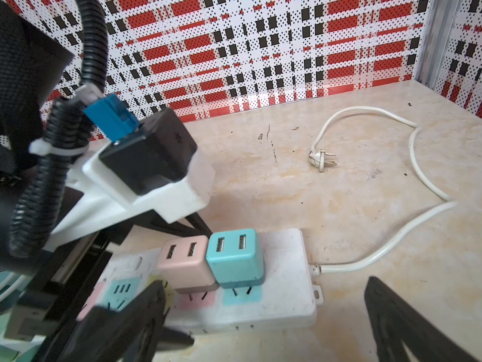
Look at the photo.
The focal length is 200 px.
(1) Cropping steadily from the left border, which object starts losing pixels first: the white power strip or the pink plug @ (185, 263)?
Solution: the pink plug
(2) To crop the white power strip out of this picture while leaving the pink plug @ (185, 263) in, which edge, left or right, should the crop come from?
Solution: right
